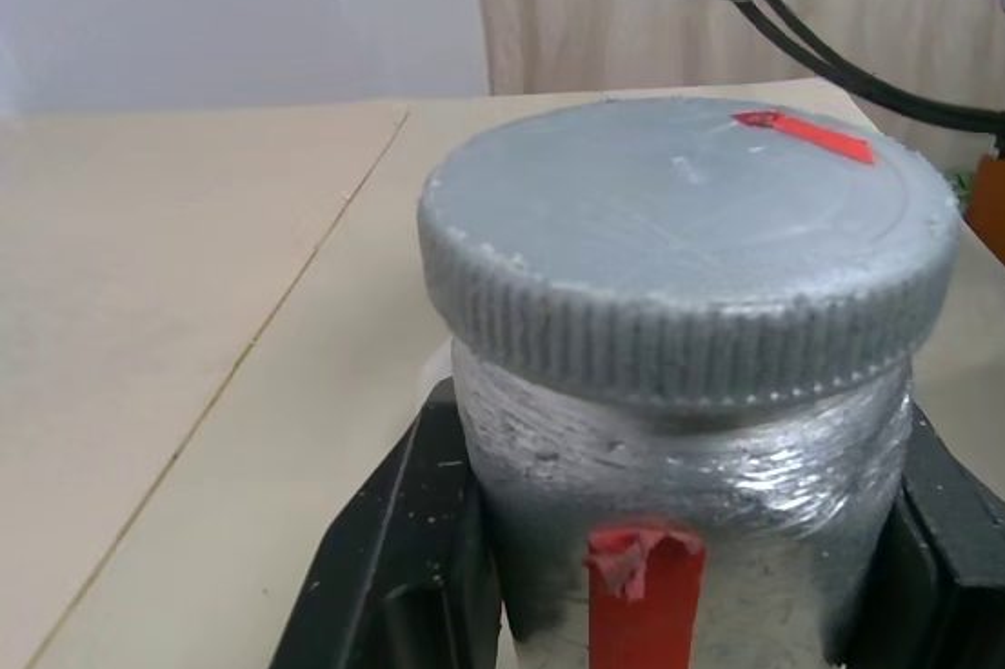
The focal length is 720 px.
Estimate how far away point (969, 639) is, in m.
0.061
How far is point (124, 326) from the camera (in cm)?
33.2
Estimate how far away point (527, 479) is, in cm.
6.1
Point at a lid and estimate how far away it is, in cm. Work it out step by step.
Position in the image: (640, 253)
Edges: (422, 252), (953, 252)
Apparent size = 953 - 422 = 531 px
Actual size ≈ 4.3 cm
Distance from the camera = focal length × actual size / apparent size = 720 × 4.3 / 531 = 5.8 cm
